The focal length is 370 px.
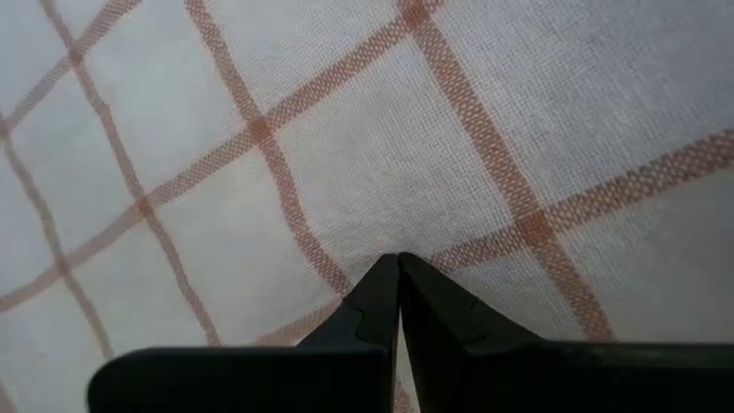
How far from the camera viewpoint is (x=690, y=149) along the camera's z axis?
0.275 feet

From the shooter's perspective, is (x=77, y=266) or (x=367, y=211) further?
(x=77, y=266)

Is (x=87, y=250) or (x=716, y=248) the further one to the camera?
(x=87, y=250)

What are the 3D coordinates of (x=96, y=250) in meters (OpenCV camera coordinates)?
(-0.108, 0.017, 0.146)

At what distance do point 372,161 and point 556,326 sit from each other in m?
0.067

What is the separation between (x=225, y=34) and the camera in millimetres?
117

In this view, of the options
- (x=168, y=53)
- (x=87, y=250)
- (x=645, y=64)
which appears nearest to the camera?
(x=645, y=64)

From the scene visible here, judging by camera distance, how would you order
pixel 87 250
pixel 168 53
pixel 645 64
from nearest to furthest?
pixel 645 64, pixel 168 53, pixel 87 250

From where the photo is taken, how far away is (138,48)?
128 millimetres

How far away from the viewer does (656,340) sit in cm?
9.0

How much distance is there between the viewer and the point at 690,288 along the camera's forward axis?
0.285 ft

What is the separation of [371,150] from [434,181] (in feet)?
0.066

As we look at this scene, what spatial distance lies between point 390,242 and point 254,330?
0.059 m

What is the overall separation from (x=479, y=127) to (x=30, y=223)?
18.5cm

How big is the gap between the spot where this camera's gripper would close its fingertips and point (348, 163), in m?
0.035

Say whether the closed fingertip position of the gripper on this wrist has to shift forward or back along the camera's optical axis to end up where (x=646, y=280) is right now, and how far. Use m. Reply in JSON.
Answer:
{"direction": "back", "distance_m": 0.020}

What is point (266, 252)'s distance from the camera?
0.122 metres

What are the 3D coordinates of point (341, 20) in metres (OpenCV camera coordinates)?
(-0.007, -0.053, 0.105)

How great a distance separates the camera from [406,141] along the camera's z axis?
0.339 feet

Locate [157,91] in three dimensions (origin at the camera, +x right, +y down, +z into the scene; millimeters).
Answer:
(-72, -40, 127)

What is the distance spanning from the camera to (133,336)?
146mm

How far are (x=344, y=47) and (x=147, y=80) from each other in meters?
0.074

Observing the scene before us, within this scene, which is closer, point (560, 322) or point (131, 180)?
point (560, 322)

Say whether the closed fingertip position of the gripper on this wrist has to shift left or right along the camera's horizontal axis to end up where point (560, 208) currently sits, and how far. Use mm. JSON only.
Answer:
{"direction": "right", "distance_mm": 38}

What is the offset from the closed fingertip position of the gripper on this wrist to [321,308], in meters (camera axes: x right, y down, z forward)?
(-0.025, 0.013, 0.009)

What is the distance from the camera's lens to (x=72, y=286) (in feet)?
0.503
